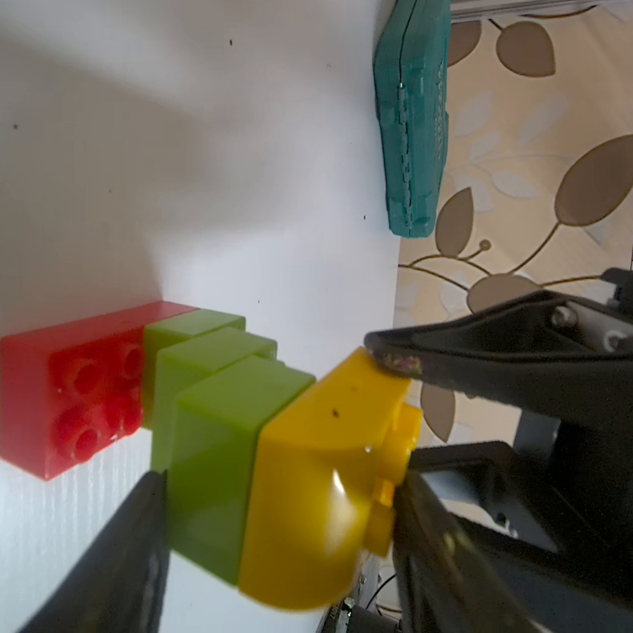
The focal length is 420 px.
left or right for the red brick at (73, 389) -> Left.
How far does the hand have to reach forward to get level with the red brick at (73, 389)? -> 18 millimetres.
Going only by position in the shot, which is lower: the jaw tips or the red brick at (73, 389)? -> The jaw tips.
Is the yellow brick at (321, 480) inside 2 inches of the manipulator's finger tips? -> Yes.
